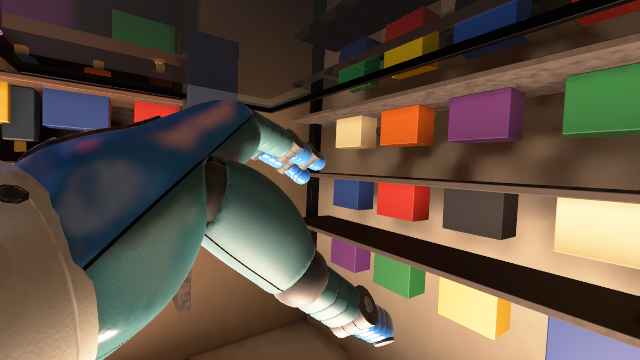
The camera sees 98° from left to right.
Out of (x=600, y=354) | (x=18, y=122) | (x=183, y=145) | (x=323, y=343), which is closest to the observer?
(x=183, y=145)

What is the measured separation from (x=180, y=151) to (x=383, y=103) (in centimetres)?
164.5

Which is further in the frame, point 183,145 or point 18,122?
point 18,122

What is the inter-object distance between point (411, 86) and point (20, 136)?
2.639 m

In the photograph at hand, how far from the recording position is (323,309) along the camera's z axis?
10.7cm

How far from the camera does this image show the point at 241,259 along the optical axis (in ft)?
0.283

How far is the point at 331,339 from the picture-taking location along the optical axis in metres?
3.272

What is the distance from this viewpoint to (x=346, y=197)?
2079 millimetres

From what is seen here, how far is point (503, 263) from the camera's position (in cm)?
140.1

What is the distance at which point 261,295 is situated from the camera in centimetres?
330.5

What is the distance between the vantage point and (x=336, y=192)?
2.175 m

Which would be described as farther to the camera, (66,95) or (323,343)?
(323,343)

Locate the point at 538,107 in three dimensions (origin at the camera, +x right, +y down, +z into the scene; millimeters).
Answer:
(1299, -431, 1677)

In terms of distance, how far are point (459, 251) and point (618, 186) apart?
0.814 metres

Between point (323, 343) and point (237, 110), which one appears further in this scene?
point (323, 343)

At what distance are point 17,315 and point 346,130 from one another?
82.69 inches

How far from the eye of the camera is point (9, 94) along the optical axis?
1509 millimetres

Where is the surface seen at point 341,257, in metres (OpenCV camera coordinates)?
(0.162, 0.582, 2.118)

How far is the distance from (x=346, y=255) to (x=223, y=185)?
6.813 ft

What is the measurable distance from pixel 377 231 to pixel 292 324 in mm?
2260

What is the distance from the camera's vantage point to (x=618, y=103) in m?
0.949

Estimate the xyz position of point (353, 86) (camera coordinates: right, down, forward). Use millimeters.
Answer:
(122, -339, 1023)

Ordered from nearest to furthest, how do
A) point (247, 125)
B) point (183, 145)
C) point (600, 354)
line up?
point (183, 145) → point (247, 125) → point (600, 354)
